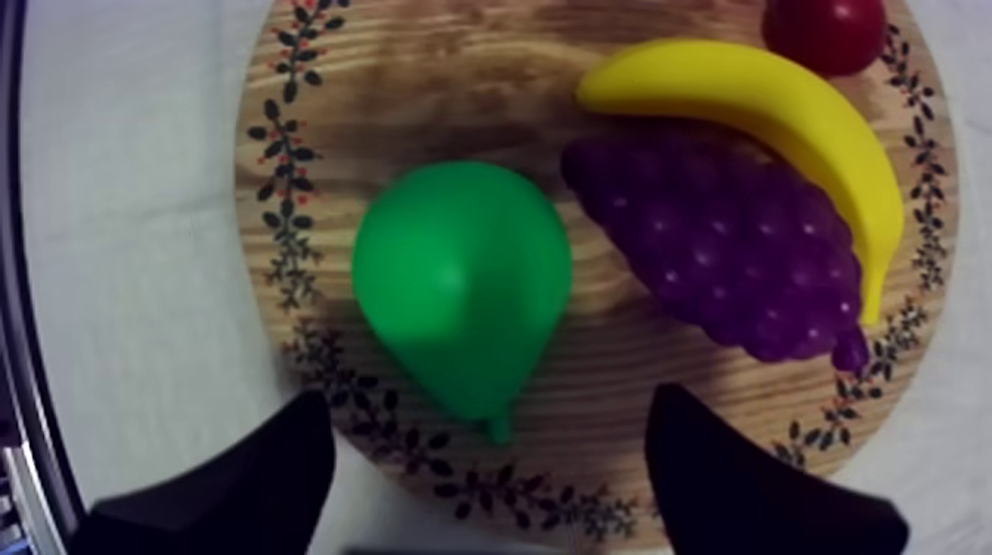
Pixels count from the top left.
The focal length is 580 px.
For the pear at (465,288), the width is 6 cm.
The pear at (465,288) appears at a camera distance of 14 cm.
